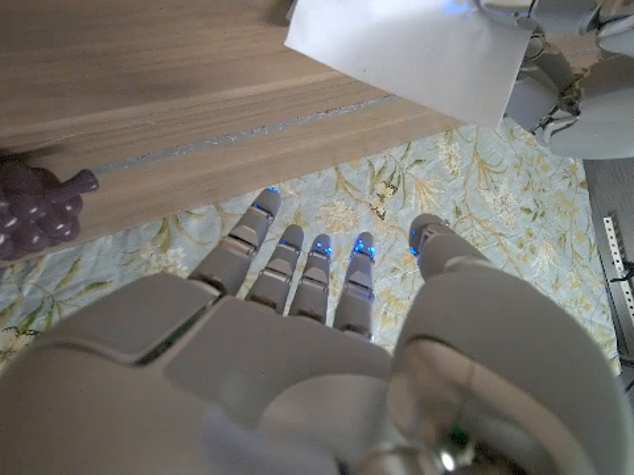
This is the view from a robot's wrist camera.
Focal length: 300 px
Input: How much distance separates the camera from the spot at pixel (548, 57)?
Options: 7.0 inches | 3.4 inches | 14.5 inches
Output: 7.0 inches
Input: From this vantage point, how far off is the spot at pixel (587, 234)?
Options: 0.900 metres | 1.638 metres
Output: 0.900 metres
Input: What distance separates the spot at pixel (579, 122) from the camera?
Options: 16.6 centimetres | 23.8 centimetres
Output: 16.6 centimetres
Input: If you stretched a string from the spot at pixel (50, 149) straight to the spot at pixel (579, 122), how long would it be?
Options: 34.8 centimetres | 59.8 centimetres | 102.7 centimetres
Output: 34.8 centimetres
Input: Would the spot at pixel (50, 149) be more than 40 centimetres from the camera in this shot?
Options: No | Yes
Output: No
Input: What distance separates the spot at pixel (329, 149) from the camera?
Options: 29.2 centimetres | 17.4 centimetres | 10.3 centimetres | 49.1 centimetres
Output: 49.1 centimetres
